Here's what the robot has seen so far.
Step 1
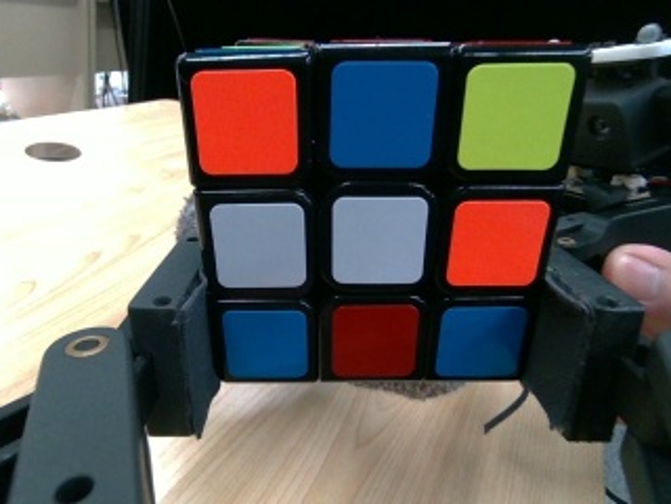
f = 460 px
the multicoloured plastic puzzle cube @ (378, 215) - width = 0.061 m
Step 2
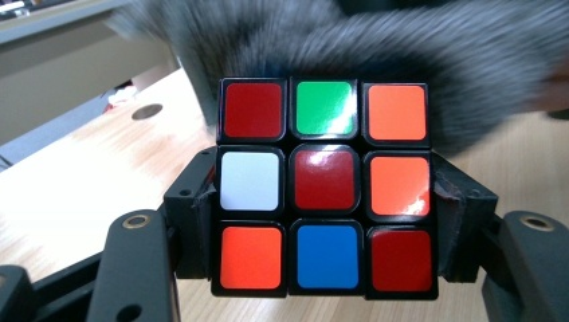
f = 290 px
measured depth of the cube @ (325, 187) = 0.081 m
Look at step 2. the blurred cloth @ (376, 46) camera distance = 0.093 m
